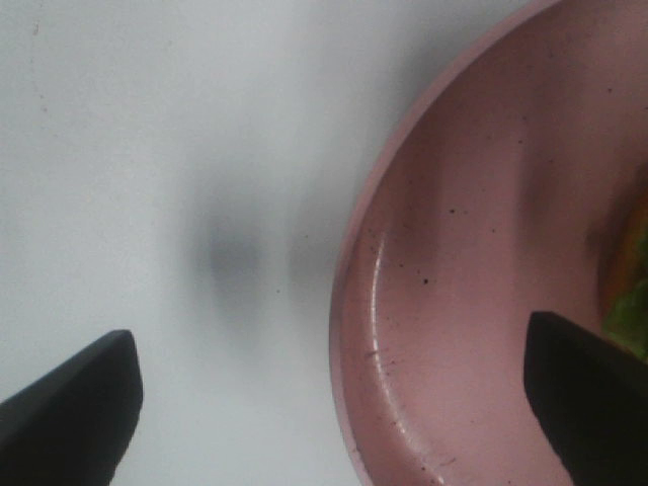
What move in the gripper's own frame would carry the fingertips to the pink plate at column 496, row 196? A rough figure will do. The fingertips need to go 5 centimeters right, 3 centimeters up and 4 centimeters forward.
